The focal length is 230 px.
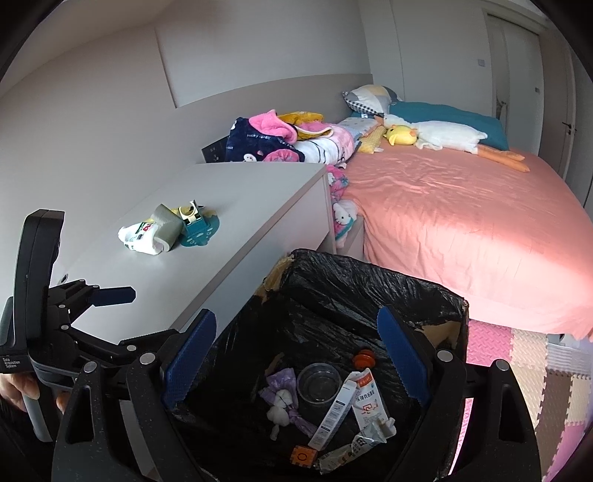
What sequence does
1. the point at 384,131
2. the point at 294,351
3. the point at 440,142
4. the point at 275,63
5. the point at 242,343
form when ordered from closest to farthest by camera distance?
1. the point at 242,343
2. the point at 294,351
3. the point at 275,63
4. the point at 440,142
5. the point at 384,131

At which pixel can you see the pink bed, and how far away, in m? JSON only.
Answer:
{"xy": [463, 223], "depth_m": 0.656}

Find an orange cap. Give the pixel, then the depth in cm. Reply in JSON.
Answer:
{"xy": [365, 360], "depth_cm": 38.9}

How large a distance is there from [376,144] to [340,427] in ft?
4.544

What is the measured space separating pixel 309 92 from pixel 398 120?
662mm

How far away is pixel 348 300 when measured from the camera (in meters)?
0.395

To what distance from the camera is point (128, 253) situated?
36.4cm

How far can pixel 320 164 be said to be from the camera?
0.464 m

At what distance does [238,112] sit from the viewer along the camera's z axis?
30.67 inches

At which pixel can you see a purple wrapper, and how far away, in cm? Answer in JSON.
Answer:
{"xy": [284, 386], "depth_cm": 39.9}

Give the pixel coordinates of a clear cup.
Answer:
[320, 382]

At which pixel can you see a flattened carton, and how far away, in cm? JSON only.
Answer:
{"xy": [335, 412], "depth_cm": 32.3}

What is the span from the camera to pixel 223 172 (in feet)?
1.803

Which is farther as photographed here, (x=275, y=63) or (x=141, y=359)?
(x=275, y=63)

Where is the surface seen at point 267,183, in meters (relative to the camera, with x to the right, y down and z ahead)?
(-0.058, -0.131, 0.437)

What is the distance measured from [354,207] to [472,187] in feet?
2.036

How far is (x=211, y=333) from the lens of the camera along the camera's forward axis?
101 mm

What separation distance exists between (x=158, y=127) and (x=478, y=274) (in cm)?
121.5

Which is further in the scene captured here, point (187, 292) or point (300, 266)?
point (300, 266)

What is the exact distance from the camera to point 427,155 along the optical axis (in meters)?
1.076

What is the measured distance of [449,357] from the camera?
0.064 meters

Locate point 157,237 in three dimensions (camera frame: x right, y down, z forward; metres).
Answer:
(-0.219, -0.019, 0.311)
